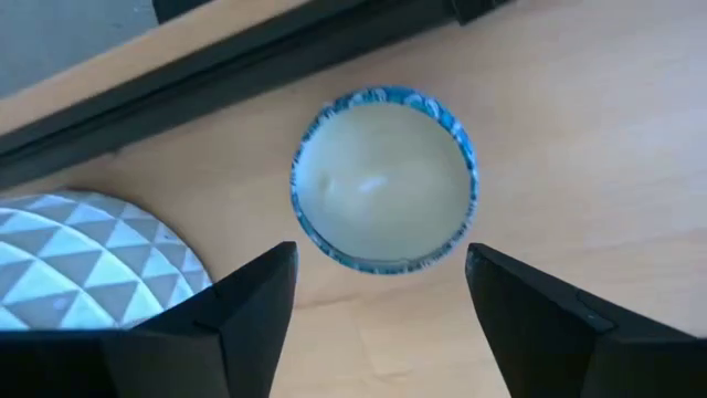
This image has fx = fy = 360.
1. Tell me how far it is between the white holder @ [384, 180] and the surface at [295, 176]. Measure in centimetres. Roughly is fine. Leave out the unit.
3
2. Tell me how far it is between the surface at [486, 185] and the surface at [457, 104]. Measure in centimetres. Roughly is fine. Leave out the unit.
3
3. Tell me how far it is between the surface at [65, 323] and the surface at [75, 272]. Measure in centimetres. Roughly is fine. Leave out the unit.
2
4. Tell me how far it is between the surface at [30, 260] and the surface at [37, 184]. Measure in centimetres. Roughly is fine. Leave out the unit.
8
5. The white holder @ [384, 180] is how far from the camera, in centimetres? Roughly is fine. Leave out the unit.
12
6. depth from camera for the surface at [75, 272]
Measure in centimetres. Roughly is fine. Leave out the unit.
12
